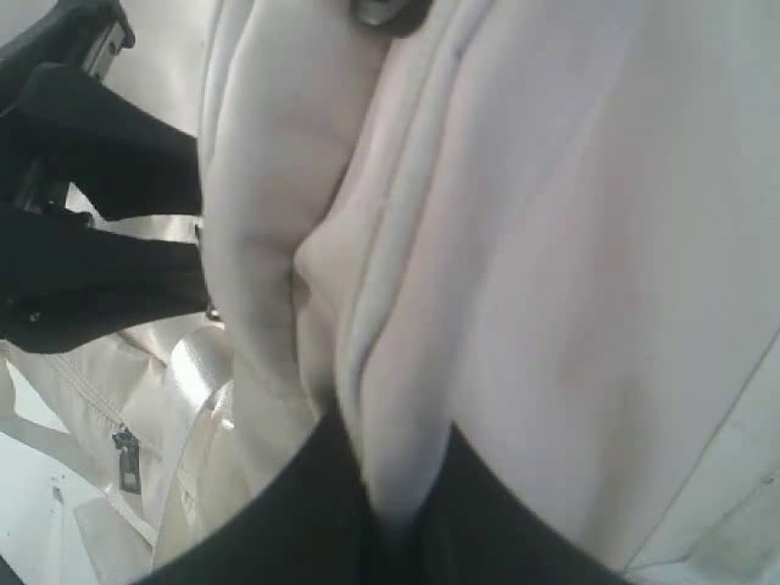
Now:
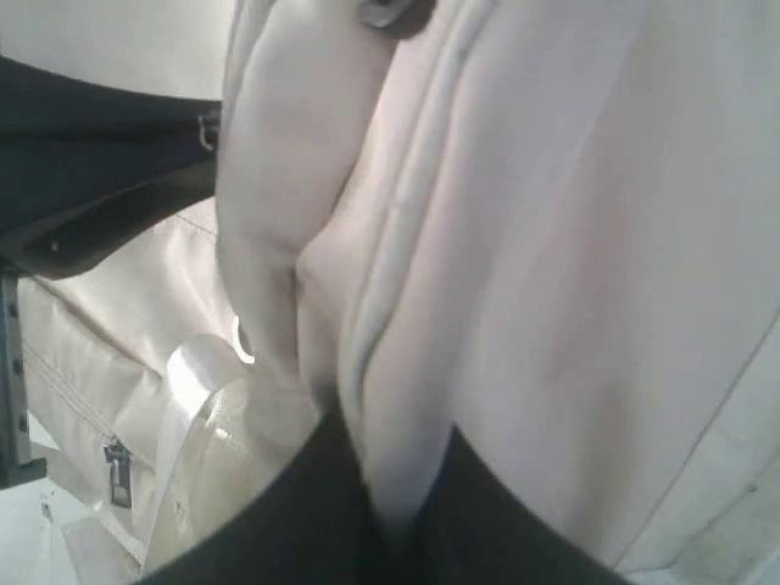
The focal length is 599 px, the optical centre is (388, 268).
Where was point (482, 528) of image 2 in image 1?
on the gripper
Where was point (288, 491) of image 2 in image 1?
on the gripper
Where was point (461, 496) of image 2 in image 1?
on the gripper
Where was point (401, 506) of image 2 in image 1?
on the gripper
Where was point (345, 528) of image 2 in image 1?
on the gripper
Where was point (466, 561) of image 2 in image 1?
on the gripper
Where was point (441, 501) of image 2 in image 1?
on the gripper
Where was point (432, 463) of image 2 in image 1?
on the gripper
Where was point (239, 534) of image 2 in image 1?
on the gripper
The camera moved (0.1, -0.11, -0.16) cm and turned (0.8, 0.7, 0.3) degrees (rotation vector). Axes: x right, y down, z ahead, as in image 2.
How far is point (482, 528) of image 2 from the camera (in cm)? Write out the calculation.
Same point in image 1: it moves with the camera, so can't triangulate
Estimated depth ≈ 7.1 cm
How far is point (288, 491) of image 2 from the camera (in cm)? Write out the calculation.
Same point in image 1: it moves with the camera, so can't triangulate
Estimated depth ≈ 7.7 cm
